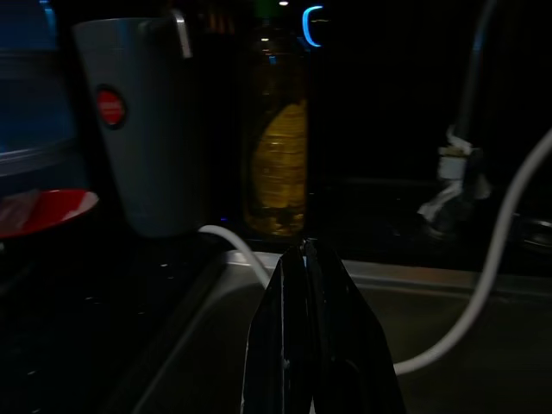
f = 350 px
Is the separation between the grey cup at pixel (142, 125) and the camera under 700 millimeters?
yes

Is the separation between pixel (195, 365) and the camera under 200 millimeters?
no

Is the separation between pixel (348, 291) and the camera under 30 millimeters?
no

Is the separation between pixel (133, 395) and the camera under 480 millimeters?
yes

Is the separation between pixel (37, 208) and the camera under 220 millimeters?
no

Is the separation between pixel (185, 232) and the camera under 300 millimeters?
no

